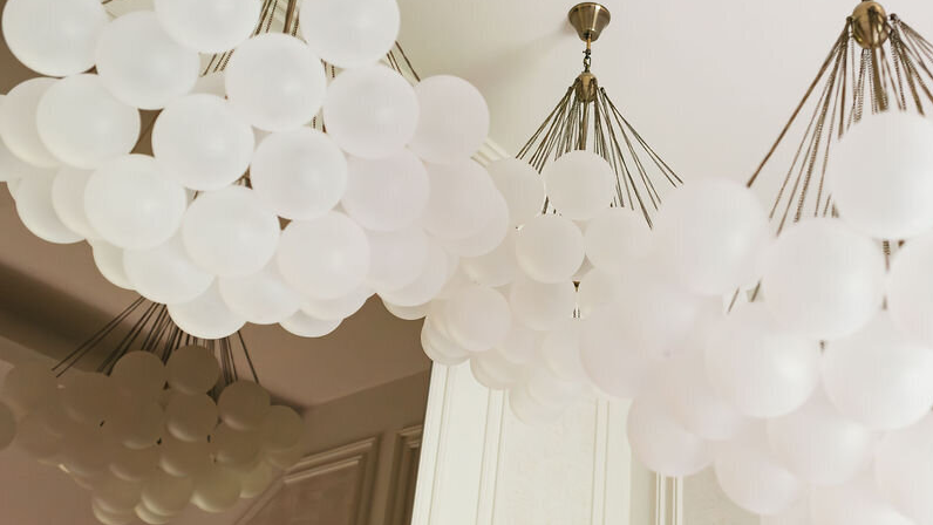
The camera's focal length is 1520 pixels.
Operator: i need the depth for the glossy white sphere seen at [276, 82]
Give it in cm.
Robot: 174.7
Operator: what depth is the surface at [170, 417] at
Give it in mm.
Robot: 2393
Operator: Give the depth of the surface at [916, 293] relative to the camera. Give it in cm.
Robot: 147.2
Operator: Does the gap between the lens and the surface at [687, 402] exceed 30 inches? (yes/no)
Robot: Yes.
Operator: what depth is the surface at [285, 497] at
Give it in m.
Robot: 2.618
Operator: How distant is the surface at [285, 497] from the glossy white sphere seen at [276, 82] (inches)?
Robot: 42.5
